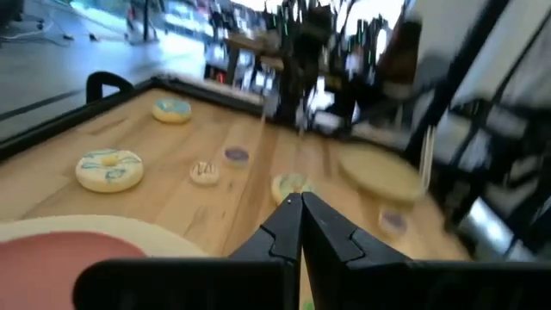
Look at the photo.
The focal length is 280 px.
Q: fingertip offset to the pink plate at pixel column 45, row 259 in gripper frame? 226mm left, 121mm down, 111mm forward
